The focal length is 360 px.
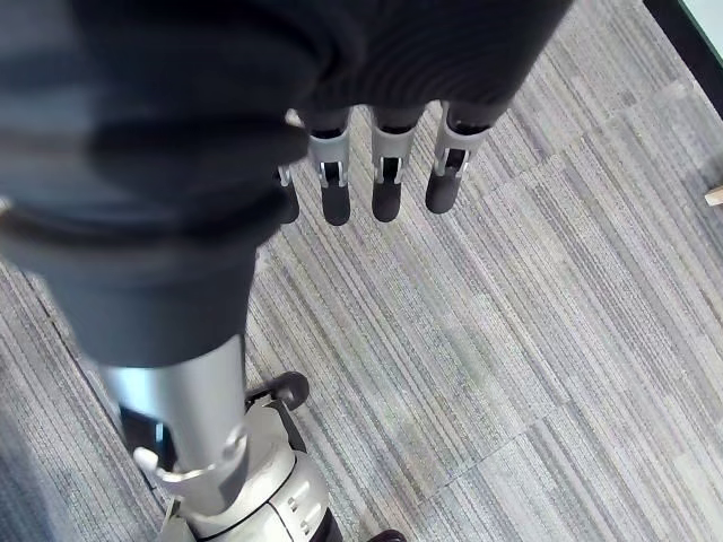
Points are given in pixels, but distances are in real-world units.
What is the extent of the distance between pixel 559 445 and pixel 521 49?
0.575 m

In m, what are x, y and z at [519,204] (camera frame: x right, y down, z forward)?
(0.252, -0.121, 0.518)

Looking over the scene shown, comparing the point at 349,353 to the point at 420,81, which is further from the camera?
the point at 349,353

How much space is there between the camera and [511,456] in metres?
0.500

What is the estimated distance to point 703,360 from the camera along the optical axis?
51.5cm

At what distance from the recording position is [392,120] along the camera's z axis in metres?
0.135

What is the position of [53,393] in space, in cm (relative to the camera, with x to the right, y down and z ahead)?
(-37.1, 13.4, 45.5)

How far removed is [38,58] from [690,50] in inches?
32.81

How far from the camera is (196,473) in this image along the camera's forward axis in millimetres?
86

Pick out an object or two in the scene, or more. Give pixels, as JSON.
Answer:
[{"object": "dark ribbed cover", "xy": [384, 52]}]

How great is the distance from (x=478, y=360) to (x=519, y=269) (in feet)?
0.471

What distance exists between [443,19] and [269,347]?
465 millimetres

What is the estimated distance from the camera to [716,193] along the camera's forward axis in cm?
51.8

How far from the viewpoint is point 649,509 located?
502mm

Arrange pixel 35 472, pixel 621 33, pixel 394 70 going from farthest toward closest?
1. pixel 621 33
2. pixel 35 472
3. pixel 394 70

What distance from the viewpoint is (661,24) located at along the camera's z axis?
54.0 cm

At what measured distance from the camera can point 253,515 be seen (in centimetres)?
22.3
